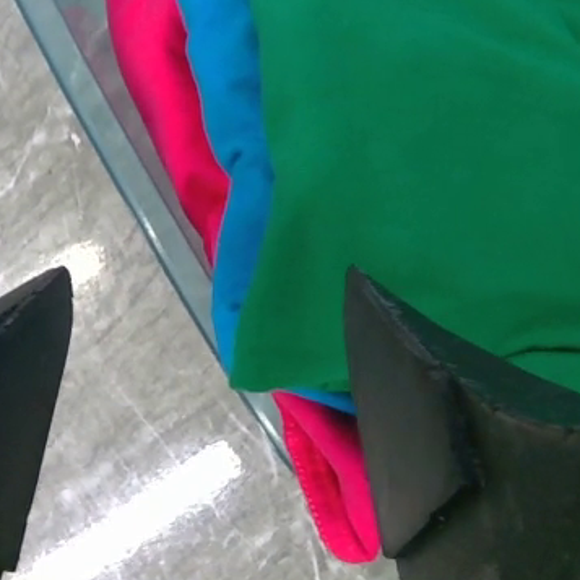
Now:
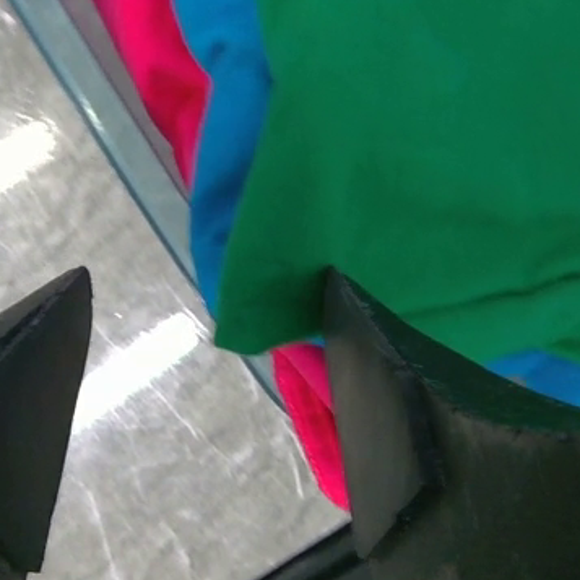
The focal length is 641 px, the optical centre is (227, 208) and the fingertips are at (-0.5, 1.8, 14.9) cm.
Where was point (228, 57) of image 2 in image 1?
[243, 161]
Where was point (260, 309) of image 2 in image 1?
[269, 353]
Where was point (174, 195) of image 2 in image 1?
[207, 286]
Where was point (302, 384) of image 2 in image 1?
[308, 443]
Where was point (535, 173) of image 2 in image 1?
[489, 256]
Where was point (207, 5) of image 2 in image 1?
[229, 124]
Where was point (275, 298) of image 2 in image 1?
[281, 345]
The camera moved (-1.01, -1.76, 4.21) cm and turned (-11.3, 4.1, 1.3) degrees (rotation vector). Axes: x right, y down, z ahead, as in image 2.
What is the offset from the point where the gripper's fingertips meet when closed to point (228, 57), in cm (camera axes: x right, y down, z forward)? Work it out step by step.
In image 1: (243, 161)
Lens distortion: small
Corrected for the turn = (243, 161) rotated by (11.3, -4.1, -1.3) degrees = (194, 30)
Shift in x = 194 - 228 = -34 px
Pixels from centre = 194 - 227 = -33 px
Depth = (focal length · move right - pixels from centre · move ahead) / shift = (641 · (-1.01) - (-33) · 4.21) / (-34) = (-647.41 - (-138.93)) / (-34) = -508.48 / (-34) = 15.0 cm
Right of the camera = (x - centre x) · depth / focal length = (228 - 227) · 15.0 / 641 = 0.0 cm
Down from the camera = (y - centre y) · depth / focal length = (57 - 208) · 15.0 / 641 = -3.5 cm
From the fingertips = (right, down, depth) - fingertips = (0.0, -3.5, 15.0) - (-0.5, 1.8, 14.9) = (0.5, -5.3, 0.1) cm
Would closing now pinch that exact spot? no
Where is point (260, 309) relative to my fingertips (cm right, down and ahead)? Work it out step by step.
In image 1: (269, 353)
Lens distortion: small
Corrected for the turn = (269, 353) rotated by (11.3, -4.1, -1.3) degrees = (224, 224)
Shift in y = 224 - 309 = -85 px
Pixels from centre = 224 - 208 = 16 px
Depth = (focal length · move down - pixels from centre · move ahead) / shift = (641 · (-1.76) - 16 · 4.21) / (-85) = (-1128.16 - 67.36) / (-85) = -1195.52 / (-85) = 14.1 cm
Right of the camera = (x - centre x) · depth / focal length = (260 - 227) · 14.1 / 641 = 0.7 cm
Down from the camera = (y - centre y) · depth / focal length = (309 - 208) · 14.1 / 641 = 2.2 cm
From the fingertips = (right, down, depth) - fingertips = (0.7, 2.2, 14.1) - (-0.5, 1.8, 14.9) = (1.2, 0.4, -0.8) cm
Would closing now pinch that exact spot? yes
